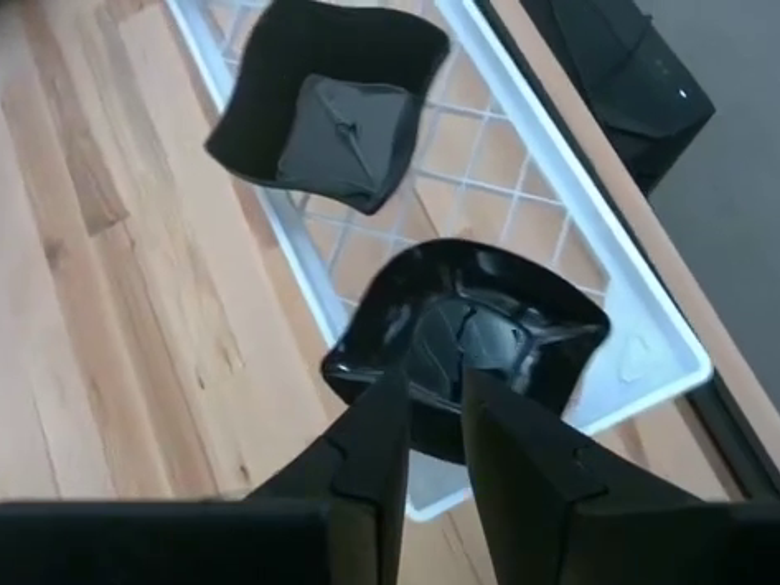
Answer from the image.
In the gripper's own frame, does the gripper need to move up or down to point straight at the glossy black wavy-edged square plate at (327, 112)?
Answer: up
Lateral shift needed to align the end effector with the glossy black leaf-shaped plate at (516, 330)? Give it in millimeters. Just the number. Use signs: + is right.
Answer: 43
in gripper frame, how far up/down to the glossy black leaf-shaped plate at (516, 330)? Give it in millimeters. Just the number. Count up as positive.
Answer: -33
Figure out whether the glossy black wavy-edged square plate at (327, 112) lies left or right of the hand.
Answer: left
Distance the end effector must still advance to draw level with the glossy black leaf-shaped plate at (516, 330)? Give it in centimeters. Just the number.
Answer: 10.4
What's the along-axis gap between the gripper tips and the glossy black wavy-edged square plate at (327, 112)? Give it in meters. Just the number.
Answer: 0.184
